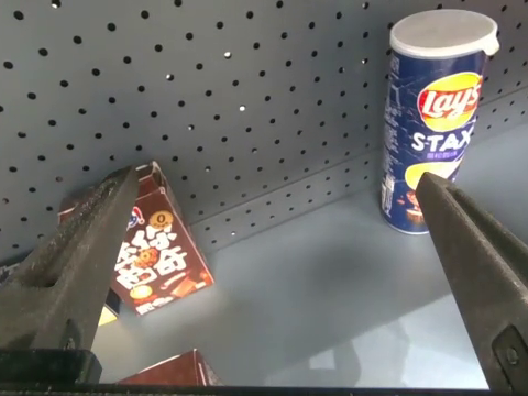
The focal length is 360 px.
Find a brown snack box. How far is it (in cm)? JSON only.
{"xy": [162, 273], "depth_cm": 35.9}
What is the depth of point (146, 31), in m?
0.256
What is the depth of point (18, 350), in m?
0.061
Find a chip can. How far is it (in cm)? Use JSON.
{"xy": [442, 39], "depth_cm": 25.3}
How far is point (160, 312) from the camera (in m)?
0.387
